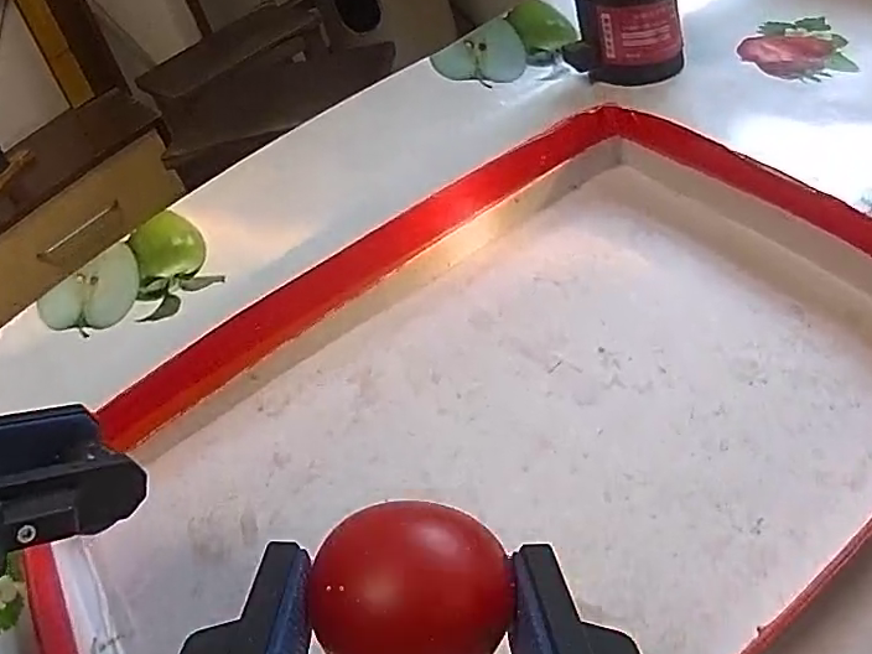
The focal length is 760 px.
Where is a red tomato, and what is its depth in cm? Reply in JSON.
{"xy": [408, 580], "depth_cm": 10.4}
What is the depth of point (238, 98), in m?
1.451
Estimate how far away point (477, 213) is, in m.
0.313
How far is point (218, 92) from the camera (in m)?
1.429
